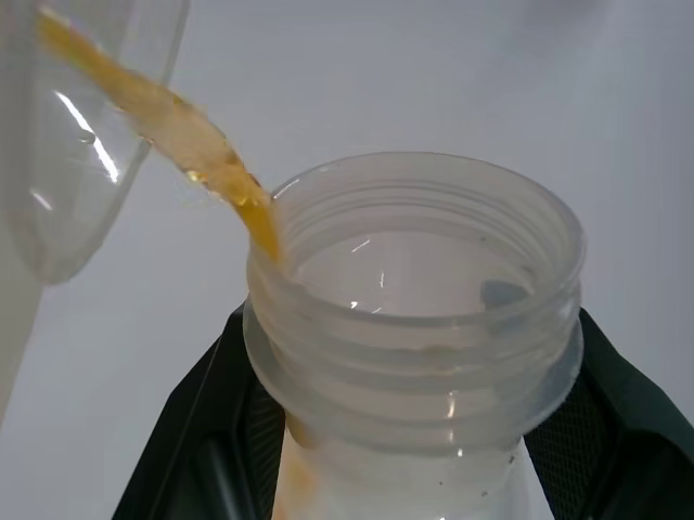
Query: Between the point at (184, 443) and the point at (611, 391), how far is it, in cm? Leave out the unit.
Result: 6.2
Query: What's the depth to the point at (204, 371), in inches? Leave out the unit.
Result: 2.6
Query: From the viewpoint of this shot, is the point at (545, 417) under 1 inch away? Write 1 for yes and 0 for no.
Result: 0
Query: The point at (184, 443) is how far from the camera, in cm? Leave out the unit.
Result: 6.0
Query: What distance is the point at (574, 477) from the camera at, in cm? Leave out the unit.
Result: 6.7
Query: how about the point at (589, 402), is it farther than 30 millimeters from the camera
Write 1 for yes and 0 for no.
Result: 1
